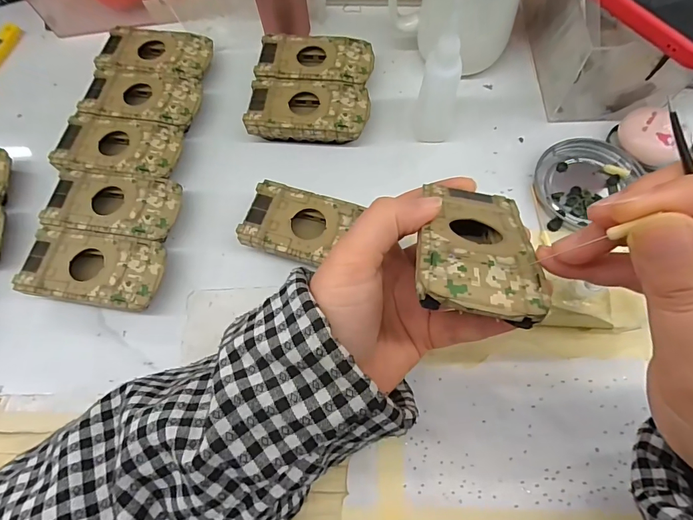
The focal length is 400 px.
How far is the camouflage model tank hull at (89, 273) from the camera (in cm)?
28.4
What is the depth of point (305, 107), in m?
0.316
